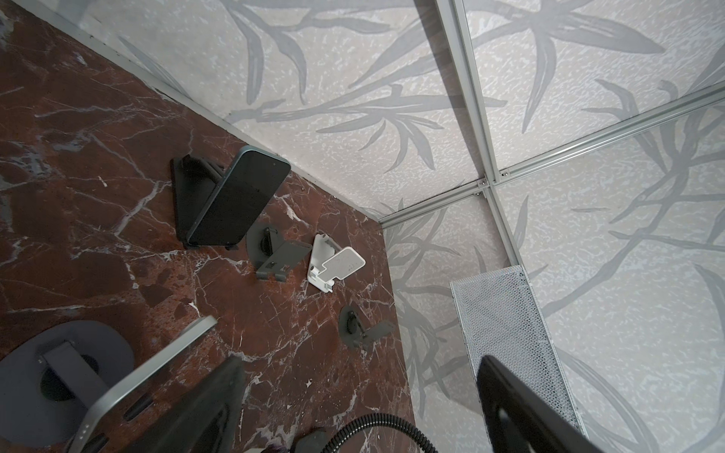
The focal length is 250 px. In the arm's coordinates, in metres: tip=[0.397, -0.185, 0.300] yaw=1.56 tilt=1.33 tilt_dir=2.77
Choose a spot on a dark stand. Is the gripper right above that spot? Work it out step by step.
Dark stand: pixel (184, 180)
Spot straight below the gripper: (80, 415)
Error right in the image ≈ -0.023 m (as if seen from straight overhead; perspective puts the point's pixel right of the landing spot)
Error up in the image ≈ 0.245 m
Image right, in the arm's axes = (cos(yaw), sin(yaw)) = (cos(1.56), sin(1.56)) = (0.011, 1.000)
Image up, in the arm's axes = (-sin(yaw), cos(yaw)) = (-1.000, 0.011)
Move = error right * image right + error up * image up = -0.023 * (0.011, 1.000) + 0.245 * (-1.000, 0.011) = (-0.245, -0.020) m
Goal = tip + move = (0.397, -0.185) + (-0.245, -0.020) = (0.152, -0.205) m
Length of the move = sqrt((-0.245)^2 + (-0.020)^2) = 0.246 m
Lined up (within 0.02 m)? 0.246 >= 0.02, so no
